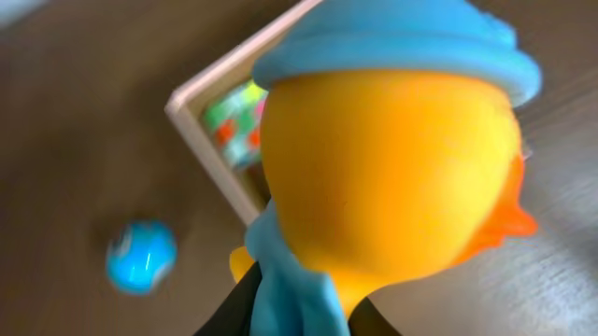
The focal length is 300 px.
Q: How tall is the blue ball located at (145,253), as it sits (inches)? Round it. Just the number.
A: 2
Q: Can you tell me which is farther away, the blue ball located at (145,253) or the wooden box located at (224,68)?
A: blue ball
